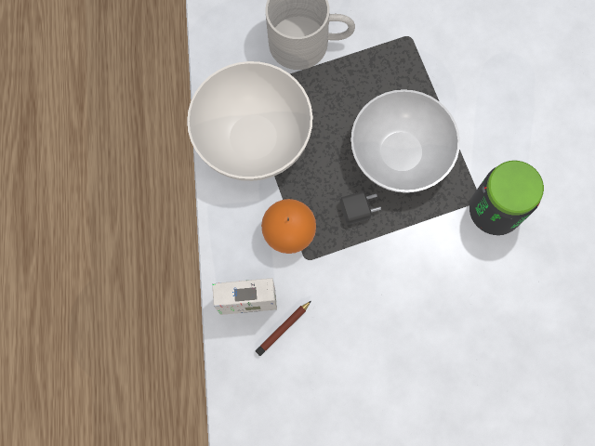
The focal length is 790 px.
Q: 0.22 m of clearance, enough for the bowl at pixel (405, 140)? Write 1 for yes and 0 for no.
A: 1
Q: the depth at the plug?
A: 1.064 m
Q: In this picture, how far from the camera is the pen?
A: 1.037 m
